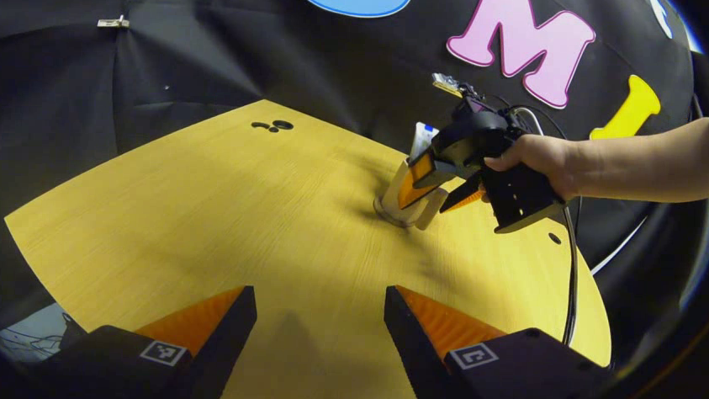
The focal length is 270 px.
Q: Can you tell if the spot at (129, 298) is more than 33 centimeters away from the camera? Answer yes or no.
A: No
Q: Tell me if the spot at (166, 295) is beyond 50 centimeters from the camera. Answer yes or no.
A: No
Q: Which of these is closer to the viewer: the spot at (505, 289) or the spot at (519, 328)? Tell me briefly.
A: Going with the spot at (519, 328).
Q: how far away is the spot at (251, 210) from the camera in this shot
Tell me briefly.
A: 37.2 centimeters.
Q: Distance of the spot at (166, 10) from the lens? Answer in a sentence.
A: I'd say 38.8 centimeters.
